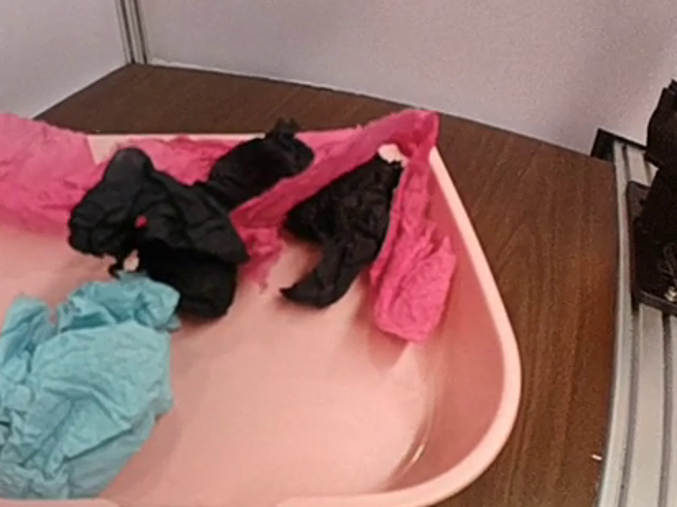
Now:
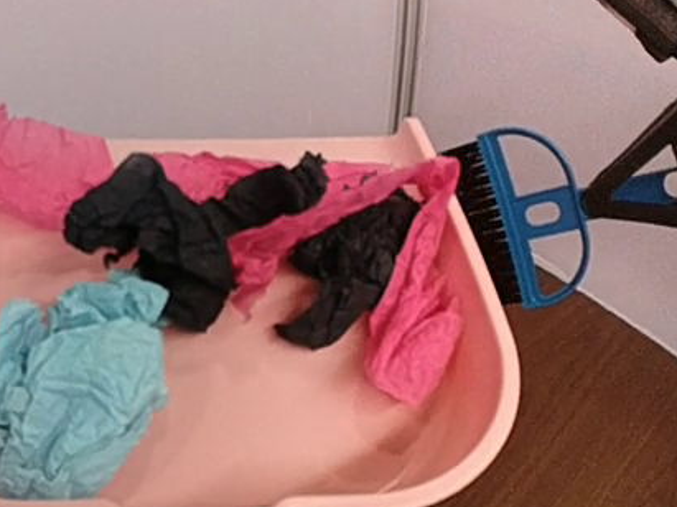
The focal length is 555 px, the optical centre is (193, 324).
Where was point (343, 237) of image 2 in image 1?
moved
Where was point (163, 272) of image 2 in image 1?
moved
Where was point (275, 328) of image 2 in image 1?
moved
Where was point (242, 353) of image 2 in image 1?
moved
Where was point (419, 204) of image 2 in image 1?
moved
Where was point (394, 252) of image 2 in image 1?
moved
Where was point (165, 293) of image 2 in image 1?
moved
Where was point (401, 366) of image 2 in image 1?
moved
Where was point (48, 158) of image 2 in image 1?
moved
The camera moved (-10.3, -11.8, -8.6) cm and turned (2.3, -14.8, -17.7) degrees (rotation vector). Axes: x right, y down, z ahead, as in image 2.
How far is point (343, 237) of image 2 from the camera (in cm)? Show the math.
Same point in image 1: it moved, so can't triangulate
Depth ≈ 13.3 cm
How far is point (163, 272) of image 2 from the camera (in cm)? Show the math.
Same point in image 1: it moved, so can't triangulate
Depth ≈ 12.7 cm
